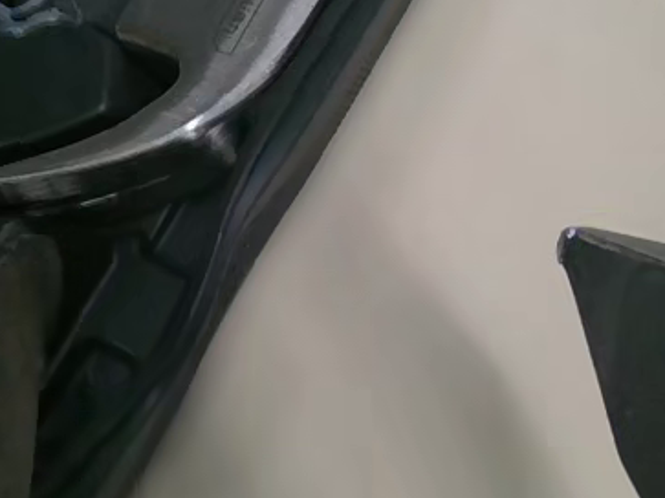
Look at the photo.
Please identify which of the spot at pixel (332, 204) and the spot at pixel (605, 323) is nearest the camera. the spot at pixel (605, 323)
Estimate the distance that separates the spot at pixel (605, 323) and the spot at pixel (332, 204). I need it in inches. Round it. 3 in
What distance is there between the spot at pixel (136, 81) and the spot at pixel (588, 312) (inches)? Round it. 4 in
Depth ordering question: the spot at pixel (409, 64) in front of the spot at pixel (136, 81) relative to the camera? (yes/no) no
